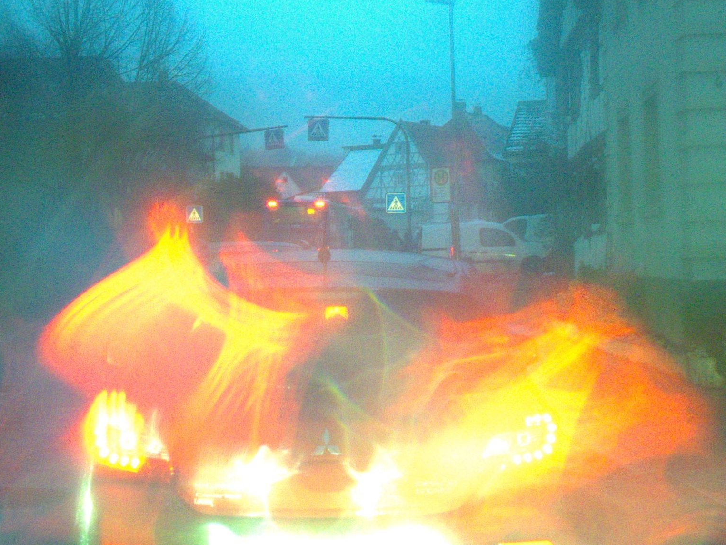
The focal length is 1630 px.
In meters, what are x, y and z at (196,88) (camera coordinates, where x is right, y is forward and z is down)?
(-4.89, 47.71, -5.35)

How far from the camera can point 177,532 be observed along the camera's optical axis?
4.88 m

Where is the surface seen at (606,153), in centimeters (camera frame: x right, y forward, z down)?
(421, 2830, -204)

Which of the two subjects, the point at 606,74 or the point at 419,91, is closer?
the point at 606,74

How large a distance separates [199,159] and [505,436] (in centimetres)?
6785

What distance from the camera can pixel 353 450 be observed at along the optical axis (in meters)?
4.90

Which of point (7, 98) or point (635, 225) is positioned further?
point (7, 98)

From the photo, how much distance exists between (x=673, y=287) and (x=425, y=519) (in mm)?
14326

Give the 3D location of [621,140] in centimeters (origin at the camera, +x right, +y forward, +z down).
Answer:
(373, 2356, -189)

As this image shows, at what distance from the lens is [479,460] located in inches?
195

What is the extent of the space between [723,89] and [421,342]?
12.2m

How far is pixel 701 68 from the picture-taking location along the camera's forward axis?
653 inches

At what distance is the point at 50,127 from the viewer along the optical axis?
44.6m

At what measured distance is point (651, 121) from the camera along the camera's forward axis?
20234 millimetres

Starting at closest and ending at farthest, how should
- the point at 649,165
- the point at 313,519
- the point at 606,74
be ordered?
the point at 313,519, the point at 649,165, the point at 606,74

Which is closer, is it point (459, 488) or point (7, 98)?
point (459, 488)

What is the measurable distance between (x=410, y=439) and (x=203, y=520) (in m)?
0.67

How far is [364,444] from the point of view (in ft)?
16.1

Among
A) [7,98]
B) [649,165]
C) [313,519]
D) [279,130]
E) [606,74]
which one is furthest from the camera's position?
[279,130]

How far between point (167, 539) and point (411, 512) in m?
0.73

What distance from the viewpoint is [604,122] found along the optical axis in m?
28.1

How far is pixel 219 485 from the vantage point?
4.88 meters

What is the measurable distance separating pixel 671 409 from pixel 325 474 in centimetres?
899
